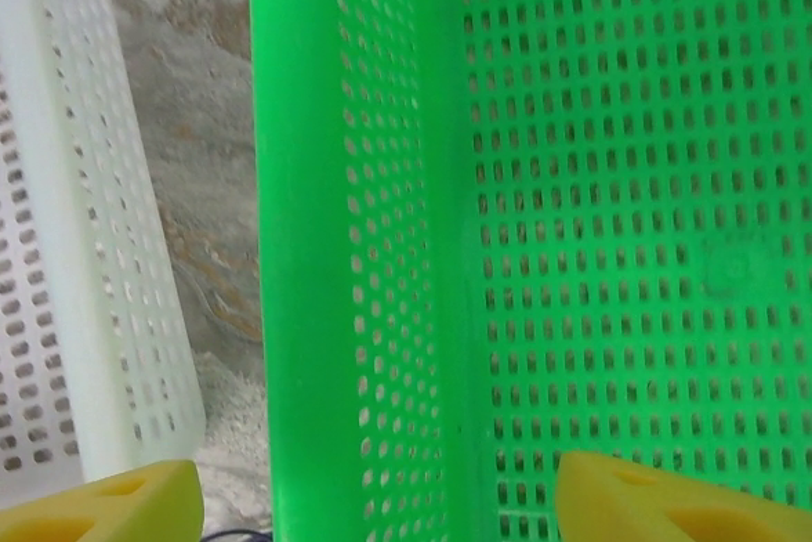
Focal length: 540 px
- If the camera pans left, will the white basket located at (15,300) drift toward the middle of the frame?
= yes
- Moving the white basket located at (15,300) the least distance sideways to touch a side border, which border, right or left, would it touch?
= left
